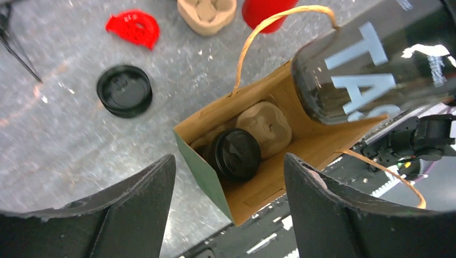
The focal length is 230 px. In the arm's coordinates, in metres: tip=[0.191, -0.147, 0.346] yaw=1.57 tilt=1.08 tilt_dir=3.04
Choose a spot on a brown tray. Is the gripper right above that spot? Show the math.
Brown tray: at (269, 126)
Spot straight below the gripper: (197, 168)
Gap right in the image ≈ 0.142 m
Gap up in the image ≈ 0.085 m
Image right, in the arm's axes = (cos(yaw), sin(yaw)) = (cos(1.57), sin(1.57)) = (0.001, 1.000)
Image up, in the arm's axes = (-sin(yaw), cos(yaw)) = (-1.000, 0.001)
Move = gap right × image right + gap up × image up = 0.142 × (0.001, 1.000) + 0.085 × (-1.000, 0.001) = (-0.085, 0.142) m
Target = tip + move = (0.191, -0.147) + (-0.085, 0.142) = (0.106, -0.005) m
Length of the move = √((-0.085)² + 0.142²) = 0.165 m
Lined up (within 0.02 m)? 0.165 ≥ 0.02, so no
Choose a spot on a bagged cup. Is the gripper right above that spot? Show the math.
Bagged cup: at (237, 153)
Spot straight below the gripper: (197, 168)
Gap right in the image ≈ 0.055 m
Gap up in the image ≈ 0.021 m
Image right, in the arm's axes = (cos(yaw), sin(yaw)) = (cos(1.57), sin(1.57)) = (0.001, 1.000)
Image up, in the arm's axes = (-sin(yaw), cos(yaw)) = (-1.000, 0.001)
Move = gap right × image right + gap up × image up = 0.055 × (0.001, 1.000) + 0.021 × (-1.000, 0.001) = (-0.021, 0.055) m
Target = tip + move = (0.191, -0.147) + (-0.021, 0.055) = (0.170, -0.092) m
Length of the move = √((-0.021)² + 0.055²) = 0.059 m
Lined up (within 0.02 m)? 0.059 ≥ 0.02, so no
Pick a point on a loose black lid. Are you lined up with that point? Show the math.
Loose black lid: at (125, 98)
Spot straight below the gripper: (197, 168)
Gap right in the image ≈ -0.139 m
Gap up in the image ≈ 0.127 m
Image right, in the arm's axes = (cos(yaw), sin(yaw)) = (cos(1.57), sin(1.57)) = (0.001, 1.000)
Image up, in the arm's axes = (-sin(yaw), cos(yaw)) = (-1.000, 0.001)
Move = gap right × image right + gap up × image up = -0.139 × (0.001, 1.000) + 0.127 × (-1.000, 0.001) = (-0.127, -0.139) m
Target = tip + move = (0.191, -0.147) + (-0.127, -0.139) = (0.064, -0.286) m
Length of the move = √((-0.127)² + (-0.139)²) = 0.188 m
Lined up (within 0.02 m)? 0.188 ≥ 0.02, so no
